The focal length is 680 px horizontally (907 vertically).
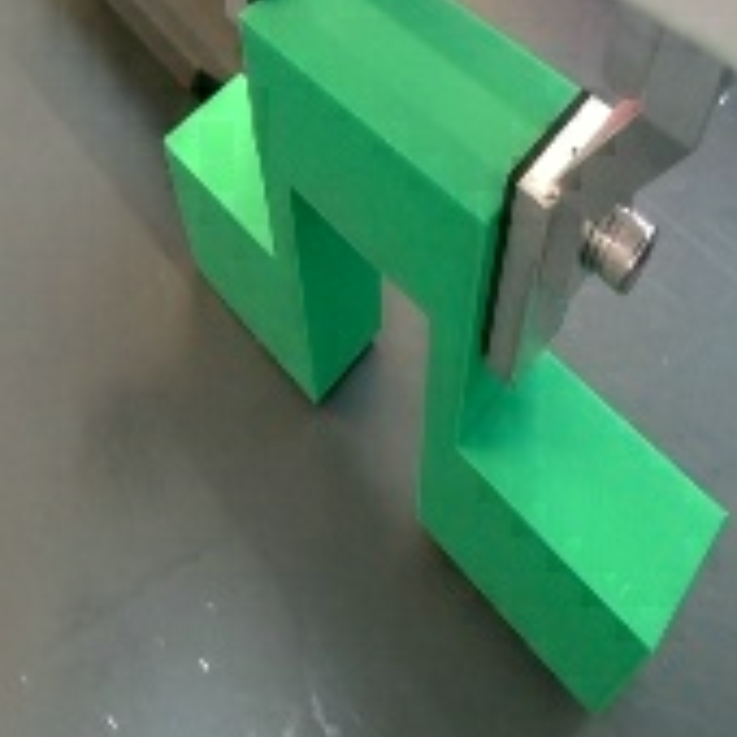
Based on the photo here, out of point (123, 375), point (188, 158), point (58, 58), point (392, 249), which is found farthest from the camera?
point (58, 58)

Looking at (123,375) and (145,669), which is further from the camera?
(123,375)

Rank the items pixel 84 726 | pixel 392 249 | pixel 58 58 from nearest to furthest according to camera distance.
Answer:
1. pixel 392 249
2. pixel 84 726
3. pixel 58 58

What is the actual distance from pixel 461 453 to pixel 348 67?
2.66 inches

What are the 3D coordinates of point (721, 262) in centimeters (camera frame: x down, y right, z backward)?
(-2.8, 12.5, -23.9)

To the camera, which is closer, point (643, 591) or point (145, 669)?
point (643, 591)

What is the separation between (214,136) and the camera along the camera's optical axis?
7.80 inches

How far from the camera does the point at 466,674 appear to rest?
18.3cm

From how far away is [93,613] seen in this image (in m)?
0.187

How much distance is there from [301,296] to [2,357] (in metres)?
0.109

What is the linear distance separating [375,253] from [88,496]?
0.374 ft

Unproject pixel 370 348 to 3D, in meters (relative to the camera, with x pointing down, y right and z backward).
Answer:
(-0.005, 0.001, -0.222)

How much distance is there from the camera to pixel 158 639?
7.27 inches

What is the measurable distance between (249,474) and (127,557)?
0.039 metres

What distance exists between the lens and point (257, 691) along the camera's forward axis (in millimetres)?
180

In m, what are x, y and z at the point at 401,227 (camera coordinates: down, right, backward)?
(-0.020, 0.006, -0.128)

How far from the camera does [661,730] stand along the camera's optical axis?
0.179 meters

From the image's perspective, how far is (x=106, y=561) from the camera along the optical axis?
0.632 feet

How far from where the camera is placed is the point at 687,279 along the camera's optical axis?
0.236 meters

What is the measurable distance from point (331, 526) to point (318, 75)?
10.5 cm

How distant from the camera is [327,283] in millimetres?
186

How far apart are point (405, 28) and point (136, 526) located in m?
0.131

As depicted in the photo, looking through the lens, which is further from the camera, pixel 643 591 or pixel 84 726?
pixel 84 726
